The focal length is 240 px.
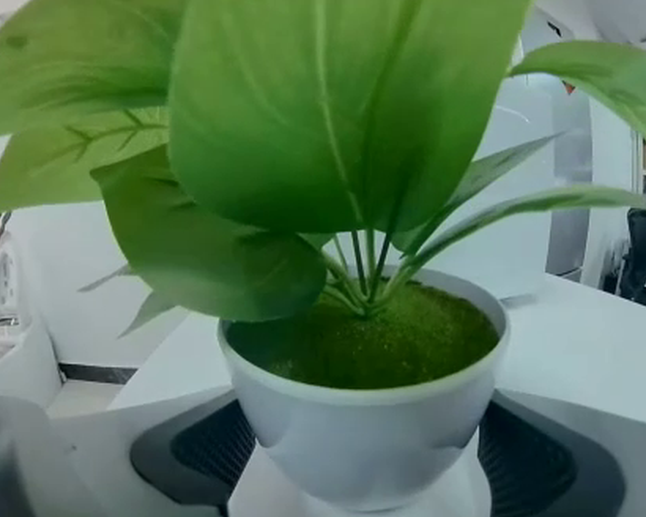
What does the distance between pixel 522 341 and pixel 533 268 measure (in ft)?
0.388

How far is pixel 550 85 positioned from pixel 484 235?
28.03 inches

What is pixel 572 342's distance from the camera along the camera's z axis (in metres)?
0.130

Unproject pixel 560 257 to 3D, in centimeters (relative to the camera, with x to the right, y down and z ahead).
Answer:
(75.1, -1.7, 54.7)

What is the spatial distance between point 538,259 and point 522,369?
0.167 meters

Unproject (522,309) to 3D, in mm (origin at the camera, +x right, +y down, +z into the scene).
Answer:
(214, 54, 201)

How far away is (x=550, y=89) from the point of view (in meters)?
0.422

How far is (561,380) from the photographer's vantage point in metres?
0.099

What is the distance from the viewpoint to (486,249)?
20.9cm

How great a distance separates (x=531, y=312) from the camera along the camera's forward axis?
7.54 inches

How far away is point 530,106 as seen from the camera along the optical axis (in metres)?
0.176

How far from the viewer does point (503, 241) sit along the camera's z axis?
0.207 m

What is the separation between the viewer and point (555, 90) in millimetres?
427

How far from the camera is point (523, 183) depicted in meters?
0.193

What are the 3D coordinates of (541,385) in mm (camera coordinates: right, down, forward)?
(137, 81, 102)
